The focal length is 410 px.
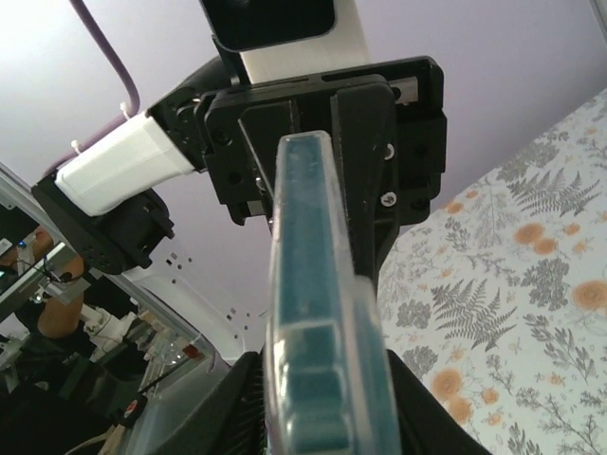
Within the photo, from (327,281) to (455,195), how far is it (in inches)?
32.85

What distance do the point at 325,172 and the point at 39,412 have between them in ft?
5.25

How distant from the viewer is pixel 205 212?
2.688 feet

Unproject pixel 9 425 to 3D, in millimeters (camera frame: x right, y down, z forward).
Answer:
(-891, 600, 1245)

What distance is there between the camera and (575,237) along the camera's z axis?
518 mm

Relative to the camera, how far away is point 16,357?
10.255ft

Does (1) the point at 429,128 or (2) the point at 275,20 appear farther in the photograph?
(1) the point at 429,128

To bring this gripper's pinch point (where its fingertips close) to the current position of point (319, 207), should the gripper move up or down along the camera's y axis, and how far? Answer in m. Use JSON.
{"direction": "up", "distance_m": 0.038}

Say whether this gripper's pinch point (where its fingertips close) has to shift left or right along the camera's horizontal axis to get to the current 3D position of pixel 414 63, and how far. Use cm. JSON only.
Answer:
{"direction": "right", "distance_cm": 4.0}

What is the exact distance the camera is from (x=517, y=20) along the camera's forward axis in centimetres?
69.7

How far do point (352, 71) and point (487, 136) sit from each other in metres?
0.71

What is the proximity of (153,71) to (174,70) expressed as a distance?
0.114 feet

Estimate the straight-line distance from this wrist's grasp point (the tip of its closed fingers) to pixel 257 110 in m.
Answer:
0.09

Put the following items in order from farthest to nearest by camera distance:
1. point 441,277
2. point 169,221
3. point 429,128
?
point 441,277 → point 169,221 → point 429,128

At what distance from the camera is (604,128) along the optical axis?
2.058 ft

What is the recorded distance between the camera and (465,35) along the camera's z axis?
0.70m

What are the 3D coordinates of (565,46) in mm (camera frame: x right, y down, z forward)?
(475, -327, 720)

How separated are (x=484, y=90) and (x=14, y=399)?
158.9 cm

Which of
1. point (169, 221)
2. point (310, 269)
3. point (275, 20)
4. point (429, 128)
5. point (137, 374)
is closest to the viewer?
point (310, 269)

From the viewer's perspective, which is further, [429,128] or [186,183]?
[186,183]

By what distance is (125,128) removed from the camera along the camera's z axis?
318 mm

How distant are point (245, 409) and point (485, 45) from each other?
804 mm

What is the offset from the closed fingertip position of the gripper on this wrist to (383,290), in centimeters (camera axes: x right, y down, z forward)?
(13.6, 7.6, 61.5)

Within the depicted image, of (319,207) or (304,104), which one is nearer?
(319,207)

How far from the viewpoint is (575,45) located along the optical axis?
2.360ft

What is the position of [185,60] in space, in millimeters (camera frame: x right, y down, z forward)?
(-198, -282, 691)

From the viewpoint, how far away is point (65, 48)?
26.50 inches
